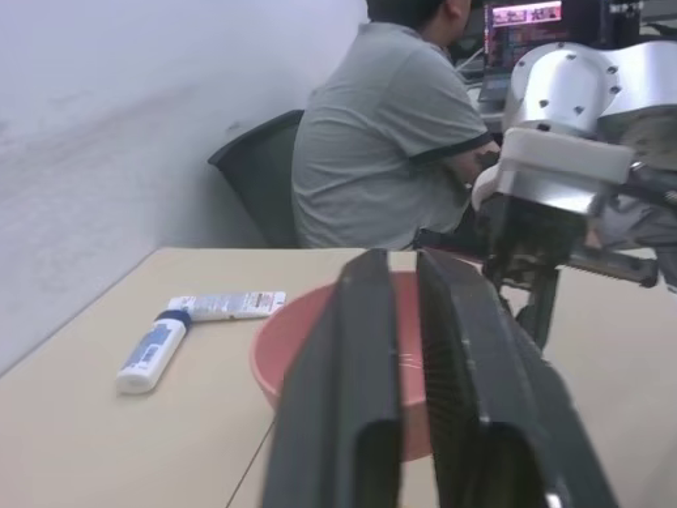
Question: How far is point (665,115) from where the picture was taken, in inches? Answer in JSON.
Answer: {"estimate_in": 10.5}

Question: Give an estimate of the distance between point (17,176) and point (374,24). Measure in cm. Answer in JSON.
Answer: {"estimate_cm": 66.4}

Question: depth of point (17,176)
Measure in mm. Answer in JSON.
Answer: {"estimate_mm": 685}

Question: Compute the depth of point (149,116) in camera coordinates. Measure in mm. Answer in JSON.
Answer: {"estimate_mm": 881}

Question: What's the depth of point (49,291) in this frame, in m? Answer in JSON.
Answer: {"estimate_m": 0.726}

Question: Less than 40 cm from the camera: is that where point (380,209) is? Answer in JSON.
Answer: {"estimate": false}

